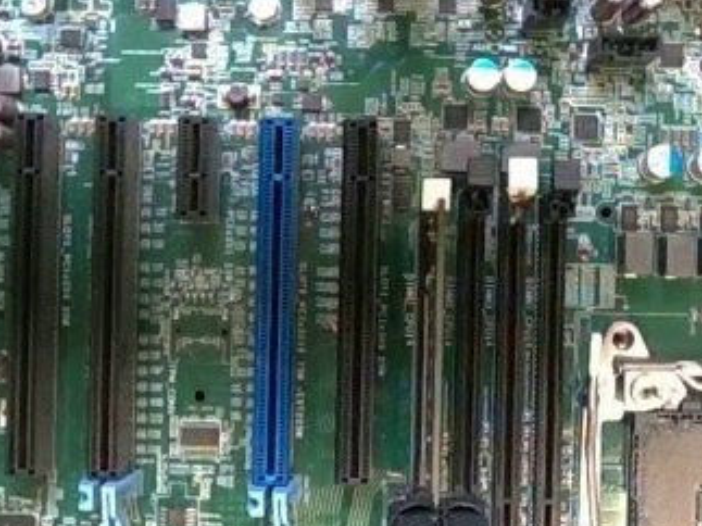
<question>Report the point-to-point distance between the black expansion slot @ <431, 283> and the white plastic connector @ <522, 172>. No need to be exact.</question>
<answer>~4 cm</answer>
